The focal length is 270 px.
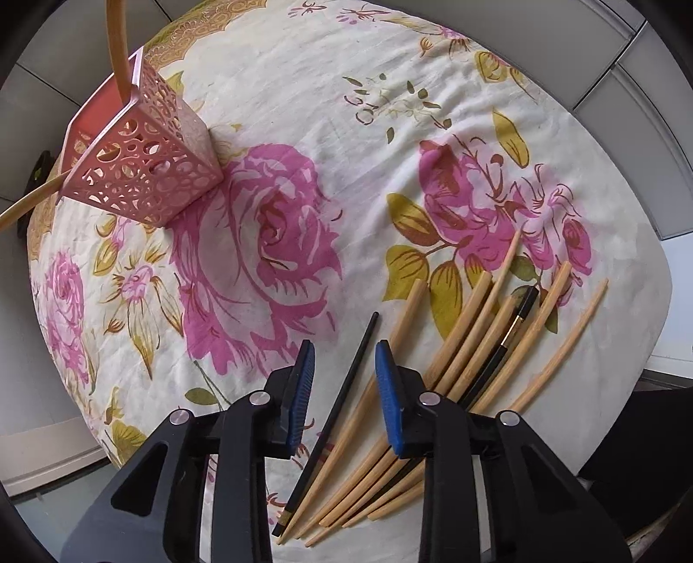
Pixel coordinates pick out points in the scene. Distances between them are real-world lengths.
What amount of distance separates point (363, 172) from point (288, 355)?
0.12 meters

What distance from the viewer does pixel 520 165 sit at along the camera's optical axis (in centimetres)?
14.1

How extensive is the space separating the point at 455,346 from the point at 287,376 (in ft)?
0.31

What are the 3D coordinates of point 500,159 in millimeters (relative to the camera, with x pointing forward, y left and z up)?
(143, -103, 83)

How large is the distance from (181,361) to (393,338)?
14.5 cm

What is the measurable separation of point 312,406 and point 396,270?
9.3cm

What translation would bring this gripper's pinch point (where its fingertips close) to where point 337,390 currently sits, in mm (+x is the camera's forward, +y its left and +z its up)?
(14, 5, -26)

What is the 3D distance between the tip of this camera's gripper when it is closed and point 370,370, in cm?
2.3

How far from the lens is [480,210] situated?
0.14 m

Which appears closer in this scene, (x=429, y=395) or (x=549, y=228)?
(x=429, y=395)

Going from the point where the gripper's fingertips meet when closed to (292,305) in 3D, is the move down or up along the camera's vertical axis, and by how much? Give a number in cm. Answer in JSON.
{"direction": "up", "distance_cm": 2.2}

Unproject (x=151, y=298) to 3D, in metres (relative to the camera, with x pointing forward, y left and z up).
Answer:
(0.164, 0.148, -0.011)

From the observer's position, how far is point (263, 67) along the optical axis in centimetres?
17.0

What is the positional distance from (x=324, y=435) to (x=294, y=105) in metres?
0.23

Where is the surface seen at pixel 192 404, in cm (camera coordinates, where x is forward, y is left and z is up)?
(15.3, 11.0, -8.6)

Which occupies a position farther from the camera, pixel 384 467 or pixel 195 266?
pixel 195 266

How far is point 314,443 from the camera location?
143 mm

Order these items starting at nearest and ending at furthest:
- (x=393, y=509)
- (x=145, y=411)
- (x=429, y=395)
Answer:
(x=429, y=395), (x=393, y=509), (x=145, y=411)

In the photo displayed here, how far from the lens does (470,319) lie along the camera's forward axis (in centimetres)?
13.8

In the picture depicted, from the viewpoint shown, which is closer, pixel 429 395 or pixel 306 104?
pixel 429 395

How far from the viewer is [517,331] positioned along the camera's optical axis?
132 millimetres

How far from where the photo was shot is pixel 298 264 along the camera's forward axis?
15.3 centimetres

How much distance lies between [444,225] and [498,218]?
37mm

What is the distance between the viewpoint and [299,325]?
0.15m

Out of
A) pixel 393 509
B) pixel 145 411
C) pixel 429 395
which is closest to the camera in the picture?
pixel 429 395

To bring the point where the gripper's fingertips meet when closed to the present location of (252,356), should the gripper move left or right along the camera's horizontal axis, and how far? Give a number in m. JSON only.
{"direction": "left", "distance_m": 0.057}

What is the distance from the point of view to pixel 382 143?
15.3 cm
